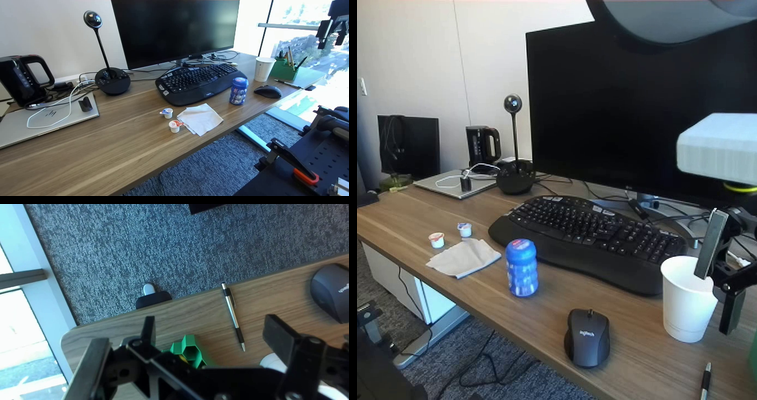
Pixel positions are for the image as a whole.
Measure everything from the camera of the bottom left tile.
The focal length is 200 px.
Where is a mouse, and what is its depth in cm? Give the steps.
Location: (331, 291)
Opposite edges: (329, 264), (329, 315)
Size in pixels = 315 − 264 = 51 px
Physical size ≈ 7.8 cm
Distance = focal length × physical size / size in pixels = 200 × 7.8 / 51 = 30.6 cm
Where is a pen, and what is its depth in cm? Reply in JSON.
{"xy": [232, 312], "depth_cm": 32.9}
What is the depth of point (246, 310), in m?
0.33
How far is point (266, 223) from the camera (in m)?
0.97
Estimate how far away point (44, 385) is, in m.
1.26
